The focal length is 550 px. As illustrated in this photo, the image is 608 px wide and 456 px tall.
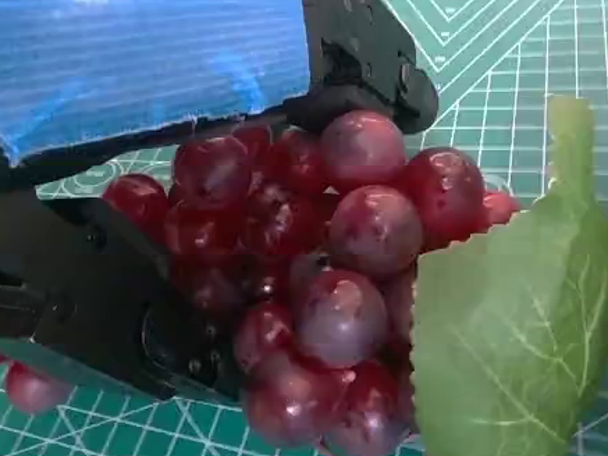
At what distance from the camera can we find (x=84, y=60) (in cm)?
5.6

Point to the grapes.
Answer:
[309,280]

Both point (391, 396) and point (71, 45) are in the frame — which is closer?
point (71, 45)

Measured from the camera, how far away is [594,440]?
0.118m

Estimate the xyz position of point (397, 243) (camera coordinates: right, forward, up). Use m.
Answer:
(0.018, 0.107, -0.003)

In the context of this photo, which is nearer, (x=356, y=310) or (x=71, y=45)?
(x=71, y=45)

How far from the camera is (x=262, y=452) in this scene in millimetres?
136

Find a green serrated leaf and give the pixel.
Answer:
(518, 351)

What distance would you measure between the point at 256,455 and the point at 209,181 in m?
0.070

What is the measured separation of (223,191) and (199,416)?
6.6cm

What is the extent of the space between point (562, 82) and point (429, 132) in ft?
0.165

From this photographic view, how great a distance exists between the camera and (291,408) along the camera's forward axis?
104 mm

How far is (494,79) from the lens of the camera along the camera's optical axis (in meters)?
0.199

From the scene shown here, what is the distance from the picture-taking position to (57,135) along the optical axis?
0.181ft

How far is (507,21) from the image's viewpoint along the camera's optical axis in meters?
0.219

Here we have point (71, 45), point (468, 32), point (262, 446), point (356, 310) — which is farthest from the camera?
point (468, 32)

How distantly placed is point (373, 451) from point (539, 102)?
13.5 centimetres

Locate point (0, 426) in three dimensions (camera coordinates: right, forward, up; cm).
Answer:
(-8.9, 16.1, -5.8)

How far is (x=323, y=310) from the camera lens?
101 millimetres
